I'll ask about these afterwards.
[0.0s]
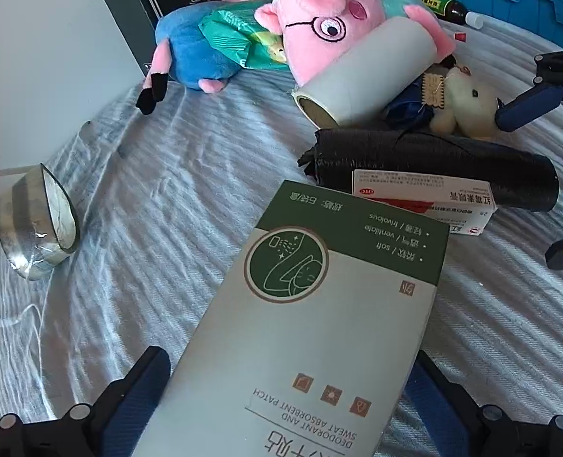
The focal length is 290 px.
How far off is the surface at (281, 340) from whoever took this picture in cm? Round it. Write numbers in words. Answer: nine centimetres
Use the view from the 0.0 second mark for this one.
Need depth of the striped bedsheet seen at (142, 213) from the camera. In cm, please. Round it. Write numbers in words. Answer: nineteen centimetres
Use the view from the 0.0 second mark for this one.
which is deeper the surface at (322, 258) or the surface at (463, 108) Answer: the surface at (463, 108)
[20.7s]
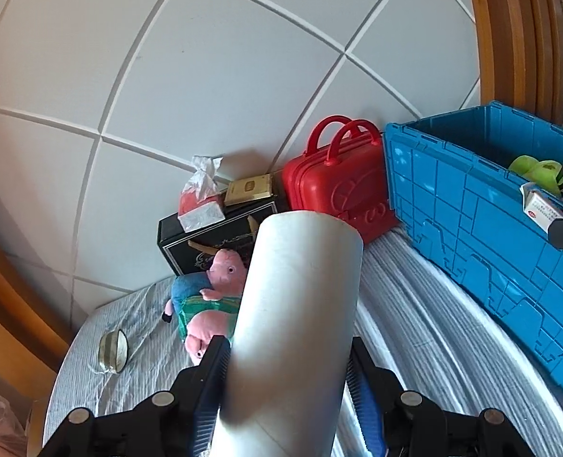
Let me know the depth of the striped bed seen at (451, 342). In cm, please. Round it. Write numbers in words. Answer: forty-four centimetres
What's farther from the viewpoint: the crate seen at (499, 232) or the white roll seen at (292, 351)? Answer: the crate
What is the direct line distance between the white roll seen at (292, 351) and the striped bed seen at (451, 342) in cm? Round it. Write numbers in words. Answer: forty-nine centimetres
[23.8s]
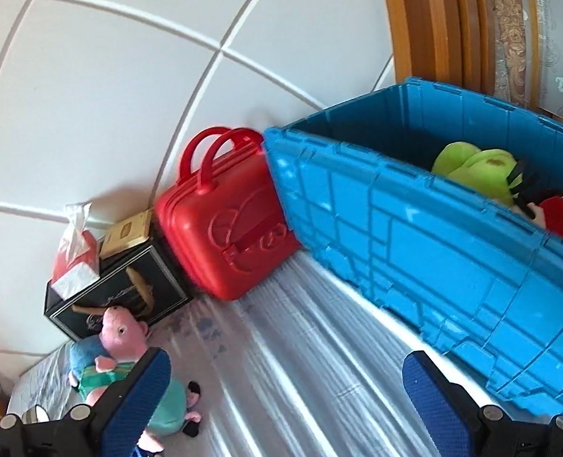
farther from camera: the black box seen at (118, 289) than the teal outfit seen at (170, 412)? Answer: yes
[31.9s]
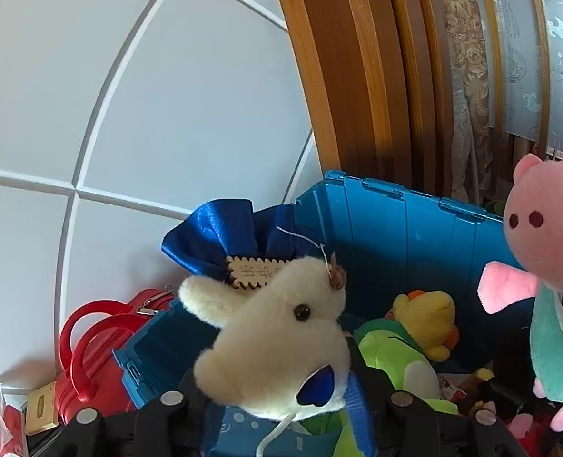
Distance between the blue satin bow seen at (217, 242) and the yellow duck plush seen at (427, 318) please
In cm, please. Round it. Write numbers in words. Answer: thirty-four centimetres
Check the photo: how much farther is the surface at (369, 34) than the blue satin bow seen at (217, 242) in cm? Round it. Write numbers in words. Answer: thirty-three centimetres
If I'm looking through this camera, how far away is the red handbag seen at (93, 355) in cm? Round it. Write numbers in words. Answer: thirty-five centimetres
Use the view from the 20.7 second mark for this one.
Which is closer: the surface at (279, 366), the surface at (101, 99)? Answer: the surface at (279, 366)
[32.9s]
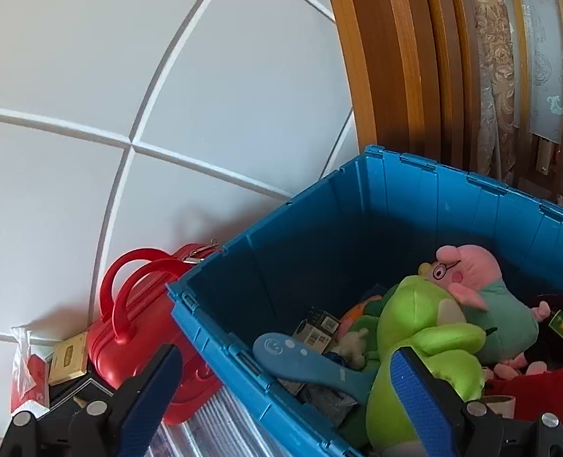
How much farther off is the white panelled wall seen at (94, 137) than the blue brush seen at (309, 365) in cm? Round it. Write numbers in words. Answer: fourteen centimetres
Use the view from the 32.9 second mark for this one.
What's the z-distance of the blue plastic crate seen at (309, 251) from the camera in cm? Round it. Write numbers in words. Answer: forty-five centimetres
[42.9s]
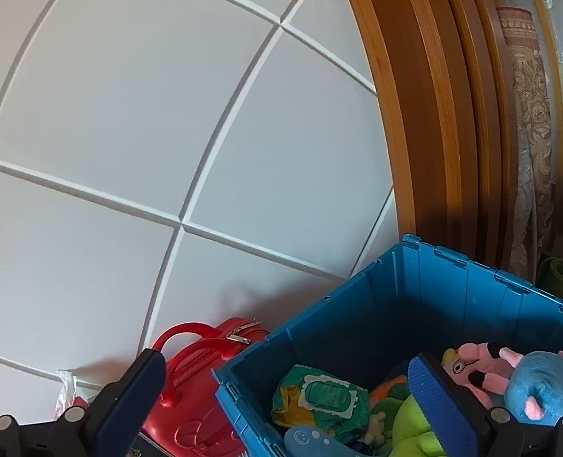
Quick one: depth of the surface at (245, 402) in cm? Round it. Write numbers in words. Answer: twenty-nine centimetres
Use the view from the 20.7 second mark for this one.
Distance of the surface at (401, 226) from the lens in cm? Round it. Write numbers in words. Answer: seventy-two centimetres
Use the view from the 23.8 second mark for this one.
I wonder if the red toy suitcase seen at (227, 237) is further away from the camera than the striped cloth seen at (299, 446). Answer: yes
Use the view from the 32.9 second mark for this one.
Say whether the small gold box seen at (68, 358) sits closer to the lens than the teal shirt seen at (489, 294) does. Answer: no
